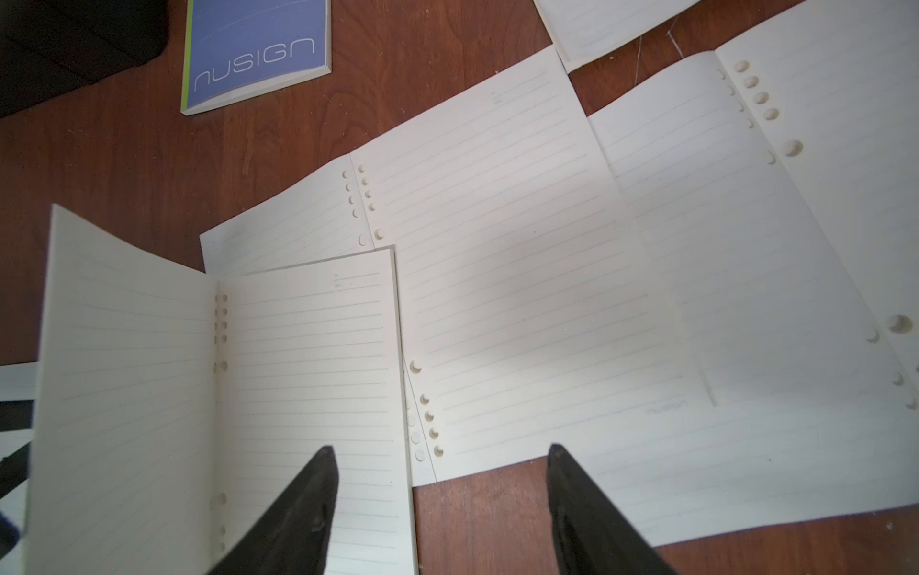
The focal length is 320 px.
| gripper approach offset of the page at (x=311, y=380) | 4.1 inches. |
| required lateral move for the page at (x=311, y=380) | Left. |
